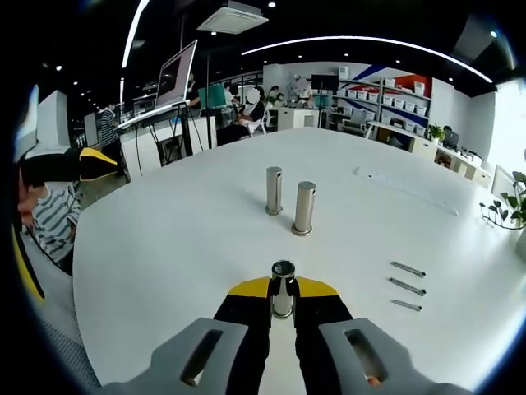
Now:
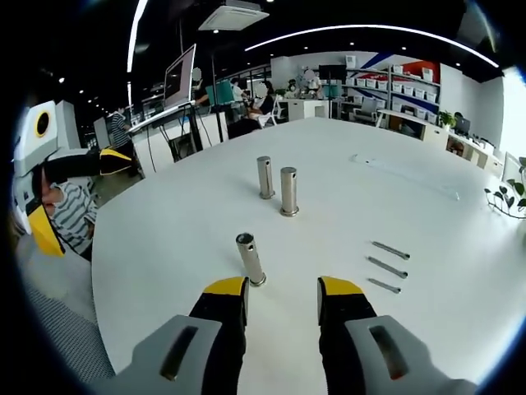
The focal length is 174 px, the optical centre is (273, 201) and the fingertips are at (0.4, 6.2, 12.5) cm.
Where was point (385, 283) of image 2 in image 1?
[407, 302]
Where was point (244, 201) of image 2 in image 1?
[248, 215]
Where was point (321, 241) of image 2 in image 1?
[341, 263]
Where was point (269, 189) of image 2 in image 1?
[277, 204]
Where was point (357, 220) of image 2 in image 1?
[373, 239]
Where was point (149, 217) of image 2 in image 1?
[137, 228]
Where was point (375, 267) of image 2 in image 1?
[396, 288]
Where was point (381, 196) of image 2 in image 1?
[390, 213]
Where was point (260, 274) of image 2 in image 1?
[284, 306]
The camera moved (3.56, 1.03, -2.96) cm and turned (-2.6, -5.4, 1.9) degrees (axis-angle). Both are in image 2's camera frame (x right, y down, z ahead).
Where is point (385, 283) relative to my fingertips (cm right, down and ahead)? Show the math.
Match in image 1: (407, 302)
Lens distortion: too large to triangulate
Depth ≈ 13.6 cm
Right of the camera ≈ 11.4 cm
Down from the camera ≈ 8.3 cm
From the fingertips = (right, down, depth) − fingertips = (11.4, 8.3, 13.6) − (0.4, 6.2, 12.5) = (11.0, 2.1, 1.1) cm
If I closed now, would that point be between the fingertips? no
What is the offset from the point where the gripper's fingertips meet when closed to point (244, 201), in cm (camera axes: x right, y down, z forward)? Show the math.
Match in image 1: (248, 215)
Lens distortion: small
Corrected for the turn = (248, 215) rotated by (2.6, 5.4, -1.9) degrees = (265, 208)
Parallax in x = 265 − 244 = 21 px
Pixels from centre = 265 − 273 = -8 px
Depth = (focal length × move right − pixels from centre × move ahead) ÷ parallax = (174 × 3.56 − (-8) × (-2.96)) ÷ 21 = (619.44 − 23.68) ÷ 21 = 595.76 ÷ 21 = 28.4 cm
Right of the camera = (x − centre x) × depth ÷ focal length = (244 − 273) × 28.4 ÷ 174 = -4.7 cm
Down from the camera = (y − centre y) × depth ÷ focal length = (201 − 201) × 28.4 ÷ 174 = 0.0 cm
From the fingertips = (right, down, depth) − fingertips = (-4.7, 0.0, 28.4) − (0.4, 6.2, 12.5) = (-5.1, -6.2, 15.9) cm
If I closed now, would that point be between the fingertips? no
